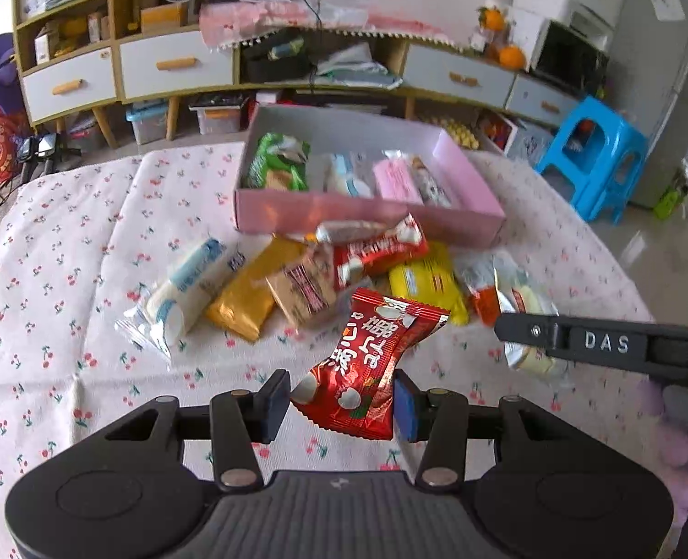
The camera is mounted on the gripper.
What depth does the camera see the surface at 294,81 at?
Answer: It's 932 mm away.
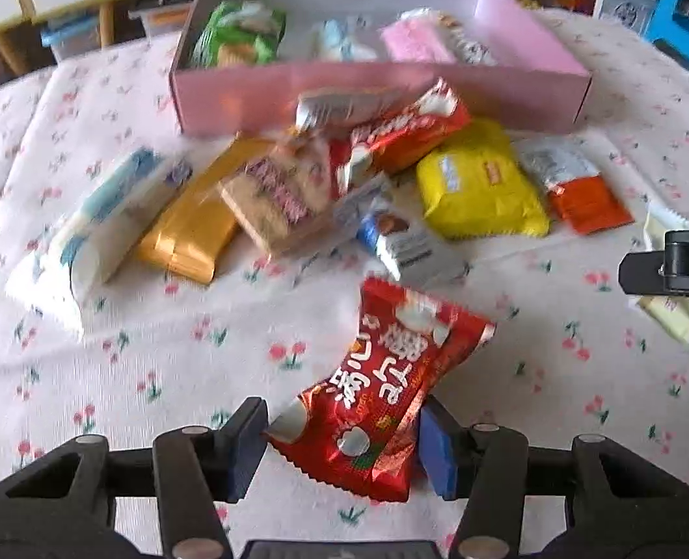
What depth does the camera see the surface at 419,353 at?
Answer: It's 148 mm away.
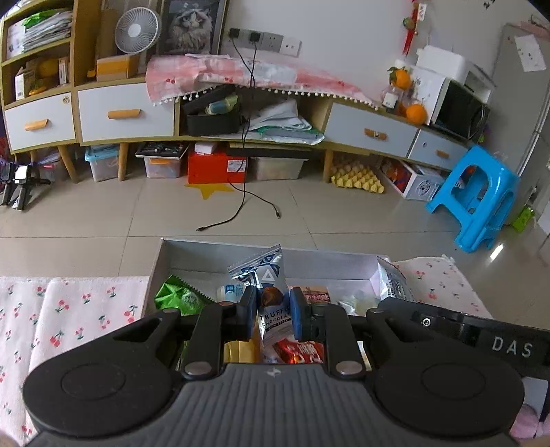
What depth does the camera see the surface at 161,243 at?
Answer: It's 218 mm away.
